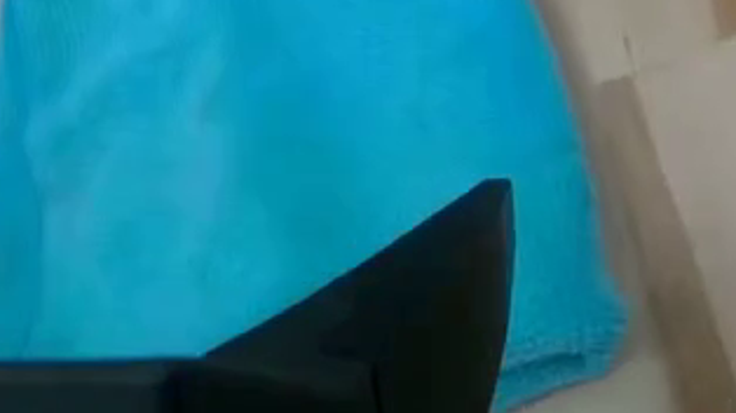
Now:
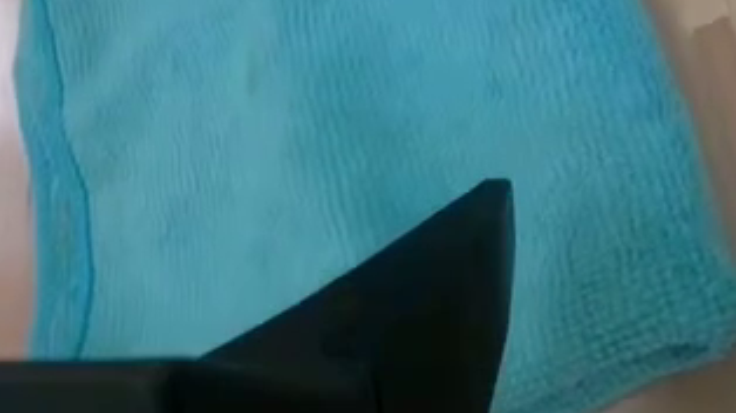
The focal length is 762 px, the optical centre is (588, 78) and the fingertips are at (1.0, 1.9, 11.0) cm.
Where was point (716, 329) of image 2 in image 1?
[587, 341]
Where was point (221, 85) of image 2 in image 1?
[176, 113]
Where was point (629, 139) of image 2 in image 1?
[534, 175]
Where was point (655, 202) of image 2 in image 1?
[549, 230]
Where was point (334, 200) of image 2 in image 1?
[271, 222]
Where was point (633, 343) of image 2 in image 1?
[517, 351]
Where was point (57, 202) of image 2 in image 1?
[11, 216]
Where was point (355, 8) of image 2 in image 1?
[304, 49]
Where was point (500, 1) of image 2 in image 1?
[433, 49]
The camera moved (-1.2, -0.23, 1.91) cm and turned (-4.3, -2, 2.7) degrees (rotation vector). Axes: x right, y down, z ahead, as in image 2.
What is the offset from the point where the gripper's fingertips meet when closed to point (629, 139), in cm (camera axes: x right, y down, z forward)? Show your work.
Same point in image 1: (534, 175)
Lens distortion: small
With the camera's turn undone = (534, 175) rotated by (4.3, 2, -2.7) degrees = (564, 119)
Shift in x = 564 - 629 = -65 px
Pixels from centre = 564 - 588 = -24 px
Depth = (focal length × move right - pixels from centre × move ahead) / shift = (762 × (-1.2) - (-24) × 1.91) / (-65) = (-914.4 - (-45.84)) / (-65) = -868.56 / (-65) = 13.4 cm
Right of the camera = (x - centre x) × depth / focal length = (629 - 588) × 13.4 / 762 = 0.7 cm
Down from the camera = (y - centre y) × depth / focal length = (139 - 78) × 13.4 / 762 = 1.1 cm
From the fingertips = (right, down, depth) - fingertips = (0.7, 1.1, 13.4) - (1.0, 1.9, 11.0) = (-0.3, -0.8, 2.4) cm
Between the fingers? no
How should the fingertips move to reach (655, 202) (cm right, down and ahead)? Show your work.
Same point in image 1: (549, 230)
Lens distortion: small
With the camera's turn undone = (549, 230) rotated by (4.3, 2, -2.7) degrees = (582, 172)
Shift in x = 582 - 655 = -73 px
Pixels from centre = 582 - 588 = -6 px
Depth = (focal length × move right - pixels from centre × move ahead) / shift = (762 × (-1.2) - (-6) × 1.91) / (-73) = (-914.4 - (-11.46)) / (-73) = -902.94 / (-73) = 12.4 cm
Right of the camera = (x - centre x) × depth / focal length = (655 - 588) × 12.4 / 762 = 1.1 cm
Down from the camera = (y - centre y) × depth / focal length = (202 - 78) × 12.4 / 762 = 2.0 cm
From the fingertips = (right, down, depth) - fingertips = (1.1, 2.0, 12.4) - (1.0, 1.9, 11.0) = (0.1, 0.1, 1.4) cm
Between the fingers? maybe
